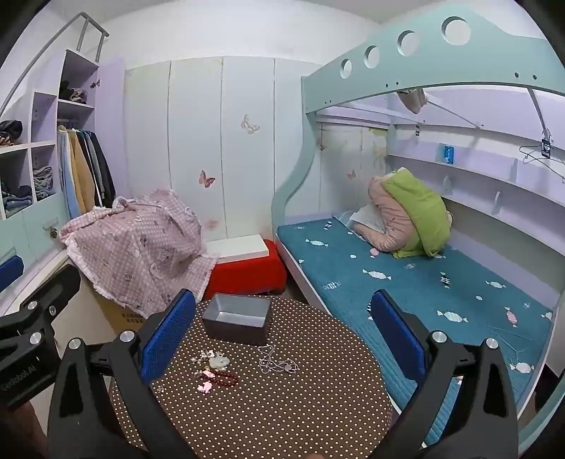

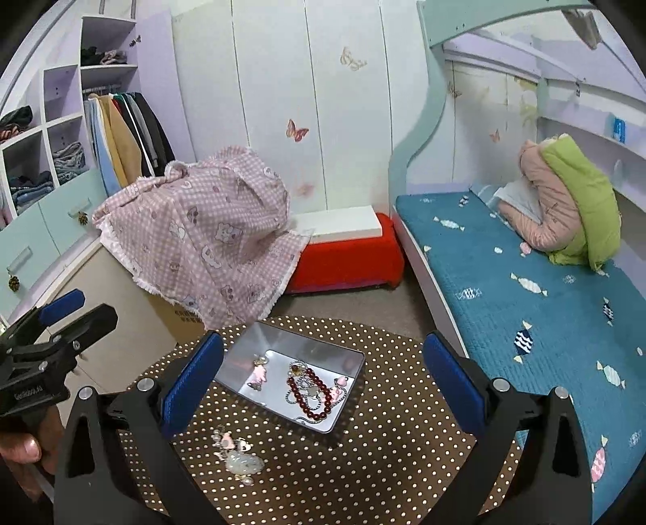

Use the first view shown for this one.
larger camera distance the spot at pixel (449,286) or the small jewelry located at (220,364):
spot at pixel (449,286)
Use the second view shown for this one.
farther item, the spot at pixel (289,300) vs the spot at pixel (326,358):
spot at pixel (289,300)
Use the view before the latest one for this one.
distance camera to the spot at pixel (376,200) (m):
1.44
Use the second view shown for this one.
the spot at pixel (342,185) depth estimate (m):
1.41
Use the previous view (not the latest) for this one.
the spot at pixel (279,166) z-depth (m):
1.65
